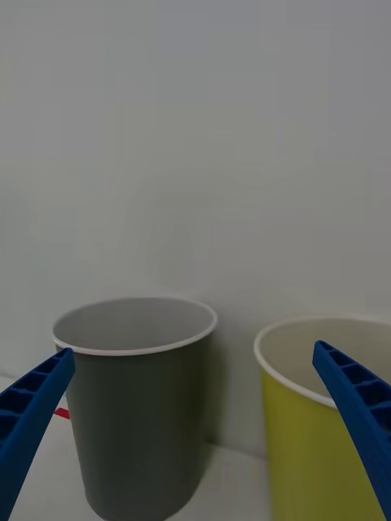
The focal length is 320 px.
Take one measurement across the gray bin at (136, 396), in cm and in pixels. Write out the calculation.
Physical size ≈ 15.7 cm
Edges: (69, 409), (204, 409)
Size in the image = 204 - 69 = 135 px
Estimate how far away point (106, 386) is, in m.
0.323
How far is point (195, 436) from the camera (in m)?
0.371
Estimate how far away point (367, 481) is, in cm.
22.2
